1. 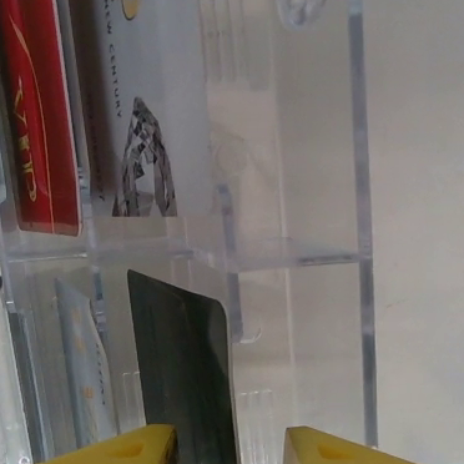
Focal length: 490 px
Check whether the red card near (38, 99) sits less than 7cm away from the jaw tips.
nope
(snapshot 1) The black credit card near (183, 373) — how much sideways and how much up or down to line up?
left by 0.9cm, then up by 1.2cm
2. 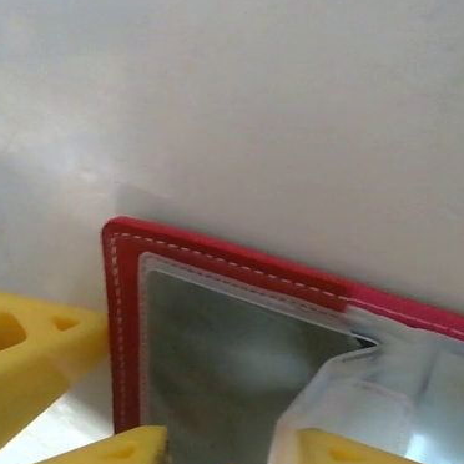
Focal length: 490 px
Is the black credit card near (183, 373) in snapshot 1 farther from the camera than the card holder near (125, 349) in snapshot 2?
nope
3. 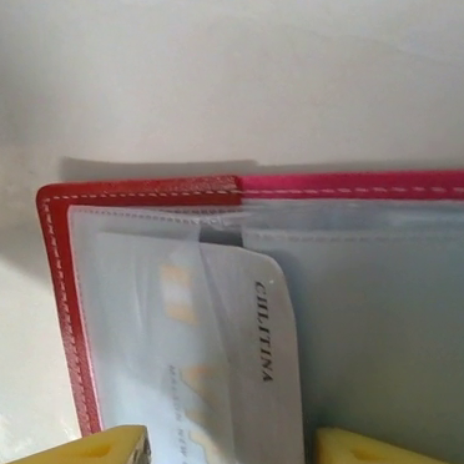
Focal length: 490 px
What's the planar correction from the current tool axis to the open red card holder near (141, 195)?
left by 2.0cm, then up by 3.9cm
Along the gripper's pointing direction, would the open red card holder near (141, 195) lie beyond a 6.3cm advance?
nope
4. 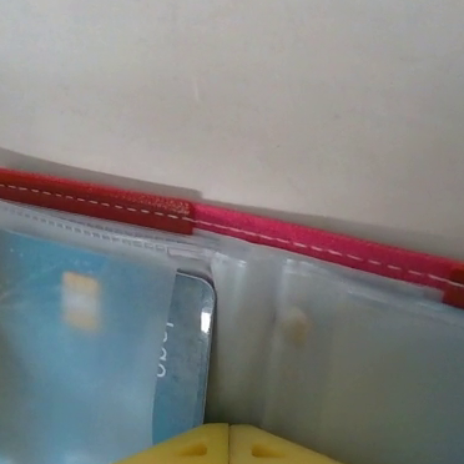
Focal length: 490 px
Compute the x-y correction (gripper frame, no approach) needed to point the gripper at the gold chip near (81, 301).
left by 3.0cm, then up by 2.3cm
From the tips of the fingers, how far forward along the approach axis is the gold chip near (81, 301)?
approx. 1.5cm
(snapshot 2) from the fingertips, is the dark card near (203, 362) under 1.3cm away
nope
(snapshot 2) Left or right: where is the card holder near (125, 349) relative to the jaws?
left
